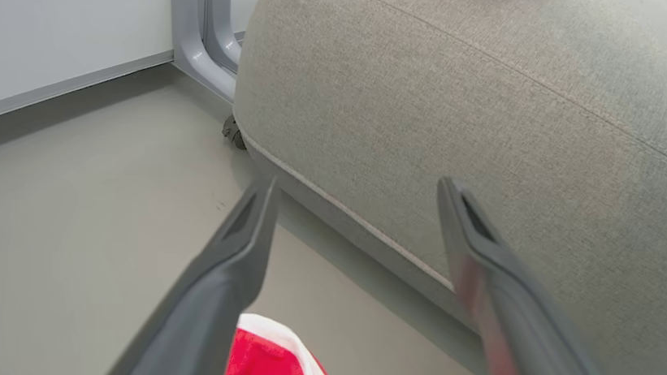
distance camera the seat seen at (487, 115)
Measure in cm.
32.9 centimetres
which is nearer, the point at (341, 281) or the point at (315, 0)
the point at (315, 0)
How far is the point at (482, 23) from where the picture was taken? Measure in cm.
34.2 centimetres
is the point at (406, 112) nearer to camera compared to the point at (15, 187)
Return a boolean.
true
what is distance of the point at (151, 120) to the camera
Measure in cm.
66.7 centimetres
